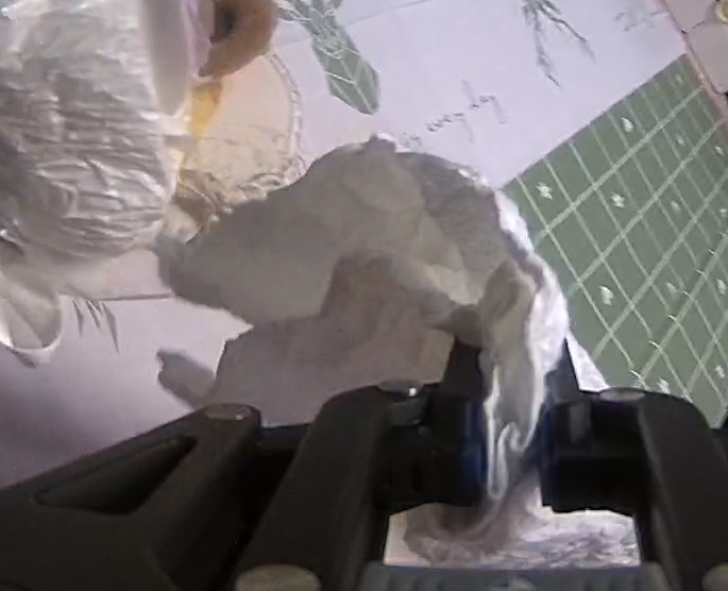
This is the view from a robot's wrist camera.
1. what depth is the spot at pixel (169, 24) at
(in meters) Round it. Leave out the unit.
0.12
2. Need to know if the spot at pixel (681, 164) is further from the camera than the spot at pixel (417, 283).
Yep.
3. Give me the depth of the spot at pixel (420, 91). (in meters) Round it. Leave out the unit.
0.56
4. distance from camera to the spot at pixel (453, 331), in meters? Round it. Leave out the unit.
0.13
